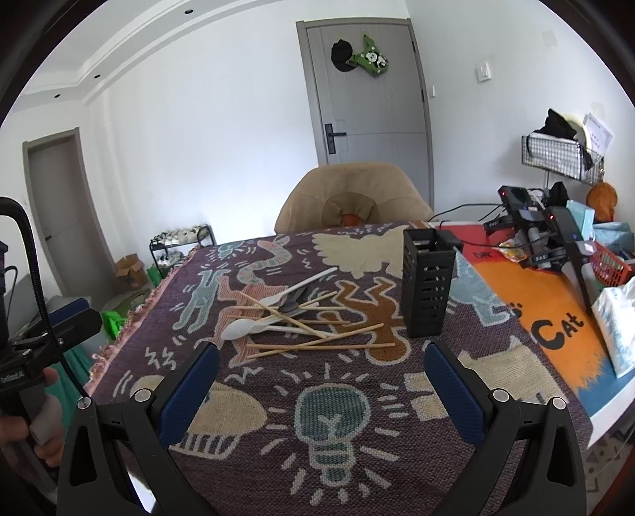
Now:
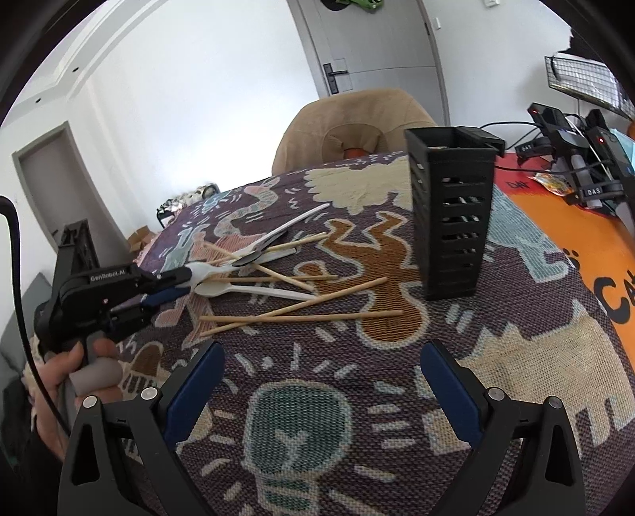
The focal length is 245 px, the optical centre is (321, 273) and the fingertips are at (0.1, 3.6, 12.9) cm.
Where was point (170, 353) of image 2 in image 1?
[220, 369]
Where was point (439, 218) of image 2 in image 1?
[420, 288]
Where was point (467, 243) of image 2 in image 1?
[436, 303]
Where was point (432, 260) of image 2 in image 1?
[413, 313]
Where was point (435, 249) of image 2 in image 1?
[416, 306]
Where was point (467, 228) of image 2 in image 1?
[437, 293]
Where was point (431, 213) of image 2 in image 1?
[415, 286]
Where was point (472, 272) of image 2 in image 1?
[438, 320]
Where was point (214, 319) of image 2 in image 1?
[257, 346]
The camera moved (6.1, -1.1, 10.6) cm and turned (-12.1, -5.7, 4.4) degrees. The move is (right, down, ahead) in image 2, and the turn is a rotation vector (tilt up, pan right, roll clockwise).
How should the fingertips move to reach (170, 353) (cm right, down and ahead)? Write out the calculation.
Same point in image 1: (220, 369)
Lens distortion: too large to triangulate
Depth by eye: about 21.1 cm
Right of the camera: about -15.8 cm
Down from the camera: about 8.3 cm
Offset = (right, down, depth) - fingertips = (-15.8, 8.3, 21.1) - (0.1, 3.6, 12.9) = (-15.9, 4.7, 8.2) cm
If I closed now, would that point be between the fingertips? no
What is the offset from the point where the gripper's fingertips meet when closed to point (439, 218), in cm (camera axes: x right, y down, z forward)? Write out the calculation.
Same point in image 1: (420, 288)
Lens distortion: too large to triangulate
Depth by eye: about 13.8 cm
Right of the camera: about 7.4 cm
Down from the camera: about -3.5 cm
Offset = (right, down, depth) - fingertips = (7.4, -3.5, 13.8) - (0.1, 3.6, 12.9) = (7.3, -7.1, 0.9) cm
If I closed now, would that point be between the fingertips? no
